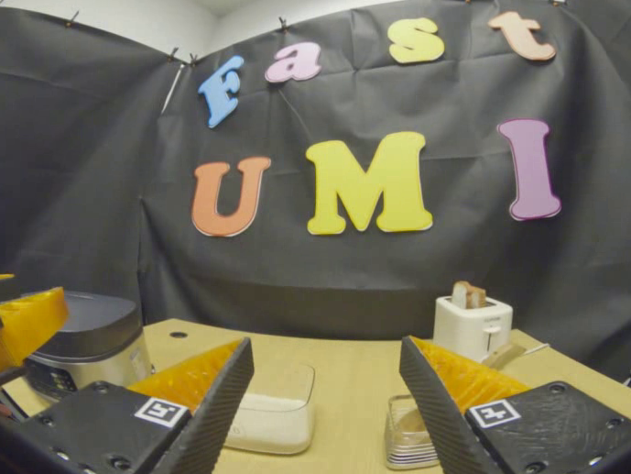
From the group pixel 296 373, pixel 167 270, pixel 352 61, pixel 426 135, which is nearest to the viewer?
pixel 296 373

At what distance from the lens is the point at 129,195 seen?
1.069m

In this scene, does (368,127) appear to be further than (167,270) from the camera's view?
No

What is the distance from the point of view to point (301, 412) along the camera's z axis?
1.055 feet

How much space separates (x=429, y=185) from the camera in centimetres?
74.1

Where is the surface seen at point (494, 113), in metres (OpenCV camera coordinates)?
(0.503, -0.396, 0.679)

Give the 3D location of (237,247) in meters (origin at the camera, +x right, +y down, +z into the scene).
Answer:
(-0.247, 0.036, 0.941)

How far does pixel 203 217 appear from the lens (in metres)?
1.013

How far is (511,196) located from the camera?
0.649 metres

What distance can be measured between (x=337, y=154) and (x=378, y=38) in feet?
1.867

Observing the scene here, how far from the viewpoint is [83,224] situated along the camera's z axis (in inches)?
33.85

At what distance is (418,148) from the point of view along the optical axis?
0.762 metres

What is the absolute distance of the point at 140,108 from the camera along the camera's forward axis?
3.554ft

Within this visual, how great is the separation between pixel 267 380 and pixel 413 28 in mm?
1307

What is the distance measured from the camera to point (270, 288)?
2.888 ft

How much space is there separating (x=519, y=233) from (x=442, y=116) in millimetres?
423

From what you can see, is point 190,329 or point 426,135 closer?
point 426,135

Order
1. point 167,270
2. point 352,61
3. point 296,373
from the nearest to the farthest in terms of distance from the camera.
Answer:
point 296,373, point 352,61, point 167,270

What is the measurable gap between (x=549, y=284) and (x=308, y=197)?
747mm

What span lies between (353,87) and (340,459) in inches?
42.14

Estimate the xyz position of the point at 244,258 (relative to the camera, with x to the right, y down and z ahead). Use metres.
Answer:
(-0.223, 0.074, 0.926)

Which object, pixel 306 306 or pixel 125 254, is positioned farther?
pixel 125 254

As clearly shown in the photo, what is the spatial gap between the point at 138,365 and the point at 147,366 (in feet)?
0.141
